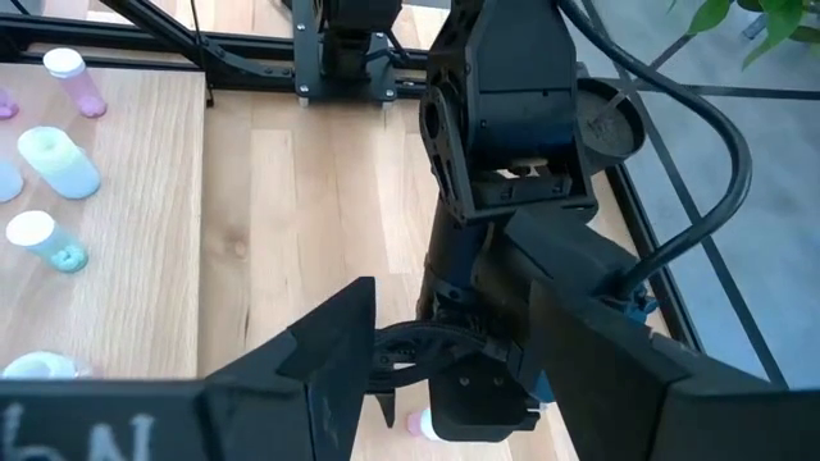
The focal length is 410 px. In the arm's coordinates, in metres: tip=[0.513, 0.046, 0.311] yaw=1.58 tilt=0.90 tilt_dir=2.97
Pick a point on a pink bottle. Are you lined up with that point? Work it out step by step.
Pink bottle: at (64, 62)
Where the gripper would land if it went straight down: (355, 408)
Error right in the image ≈ -0.275 m
Error up in the image ≈ 0.259 m
Image right, in the arm's axes = (cos(yaw), sin(yaw)) = (cos(1.58), sin(1.58)) = (-0.009, 1.000)
Image up, in the arm's axes = (-sin(yaw), cos(yaw)) = (-1.000, -0.009)
Move = error right · image right + error up · image up = -0.275 · (-0.009, 1.000) + 0.259 · (-1.000, -0.009) = (-0.257, -0.277) m
New position = tip + move = (0.513, 0.046) + (-0.257, -0.277) = (0.256, -0.231) m
Length of the move = √((-0.257)² + (-0.277)²) = 0.378 m
Lined up (within 0.02 m)? 0.378 ≥ 0.02, so no
